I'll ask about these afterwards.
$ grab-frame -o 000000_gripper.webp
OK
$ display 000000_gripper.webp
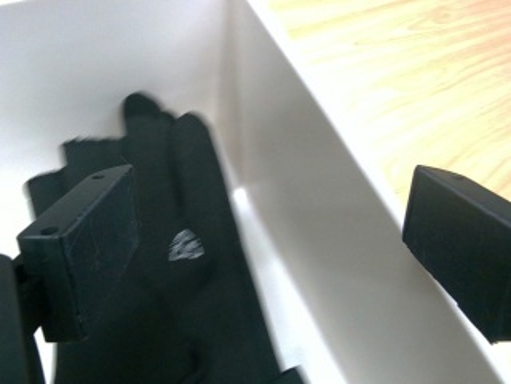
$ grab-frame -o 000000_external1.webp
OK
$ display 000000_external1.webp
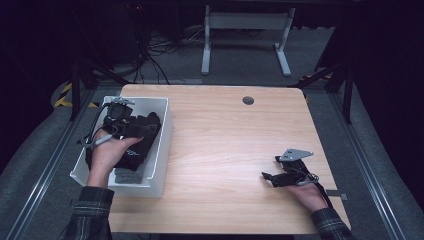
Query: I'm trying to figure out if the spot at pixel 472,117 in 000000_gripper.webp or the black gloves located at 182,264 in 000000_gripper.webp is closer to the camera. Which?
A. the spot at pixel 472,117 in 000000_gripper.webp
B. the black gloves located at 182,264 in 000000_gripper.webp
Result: B
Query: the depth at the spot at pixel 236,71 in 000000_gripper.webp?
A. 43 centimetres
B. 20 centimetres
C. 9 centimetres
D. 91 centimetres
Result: B
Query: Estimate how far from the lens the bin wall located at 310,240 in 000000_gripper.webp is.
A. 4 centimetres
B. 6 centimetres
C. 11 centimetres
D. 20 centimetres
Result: D
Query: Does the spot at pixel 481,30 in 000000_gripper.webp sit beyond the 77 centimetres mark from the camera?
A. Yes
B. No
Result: B
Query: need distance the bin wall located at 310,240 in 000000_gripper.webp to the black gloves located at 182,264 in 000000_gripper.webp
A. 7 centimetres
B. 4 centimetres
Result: A
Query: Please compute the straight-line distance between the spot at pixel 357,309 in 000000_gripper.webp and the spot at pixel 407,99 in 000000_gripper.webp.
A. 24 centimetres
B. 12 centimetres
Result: A
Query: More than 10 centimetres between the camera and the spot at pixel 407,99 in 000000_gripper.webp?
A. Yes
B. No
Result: A
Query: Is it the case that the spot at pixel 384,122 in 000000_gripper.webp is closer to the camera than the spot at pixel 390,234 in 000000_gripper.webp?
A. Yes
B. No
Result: B
